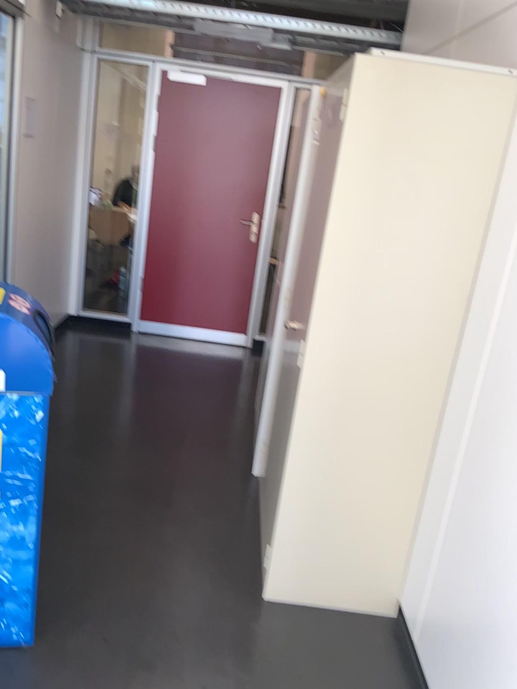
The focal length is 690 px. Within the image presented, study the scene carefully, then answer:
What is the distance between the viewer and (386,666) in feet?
7.57

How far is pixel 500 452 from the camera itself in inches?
72.2

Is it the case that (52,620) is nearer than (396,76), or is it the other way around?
(396,76)

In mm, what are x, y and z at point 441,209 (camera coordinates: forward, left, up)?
(2207, -578, 425)

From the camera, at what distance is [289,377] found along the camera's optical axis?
2.53 m

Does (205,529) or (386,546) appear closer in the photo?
(386,546)

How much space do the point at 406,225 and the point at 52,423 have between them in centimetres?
238

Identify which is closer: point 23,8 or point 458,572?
point 458,572

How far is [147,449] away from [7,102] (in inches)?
80.5

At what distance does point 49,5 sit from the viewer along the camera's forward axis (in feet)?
13.8

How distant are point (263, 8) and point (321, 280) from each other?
2.60 meters

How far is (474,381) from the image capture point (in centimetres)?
212

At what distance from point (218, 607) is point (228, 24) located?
3.34 metres

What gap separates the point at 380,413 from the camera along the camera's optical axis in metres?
2.39

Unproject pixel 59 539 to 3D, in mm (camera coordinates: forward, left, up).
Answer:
(2723, 796, -783)

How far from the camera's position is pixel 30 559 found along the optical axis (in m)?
2.06

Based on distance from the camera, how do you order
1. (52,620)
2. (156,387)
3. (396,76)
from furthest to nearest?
(156,387)
(52,620)
(396,76)

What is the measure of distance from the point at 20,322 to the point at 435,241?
130 centimetres

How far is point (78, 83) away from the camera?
4.76m

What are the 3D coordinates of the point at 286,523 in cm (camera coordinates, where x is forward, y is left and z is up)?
(249, -10, -65)

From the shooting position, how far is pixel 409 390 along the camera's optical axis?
7.77 feet

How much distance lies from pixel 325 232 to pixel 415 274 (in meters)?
0.33

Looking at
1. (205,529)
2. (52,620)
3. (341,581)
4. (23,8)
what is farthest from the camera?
(23,8)
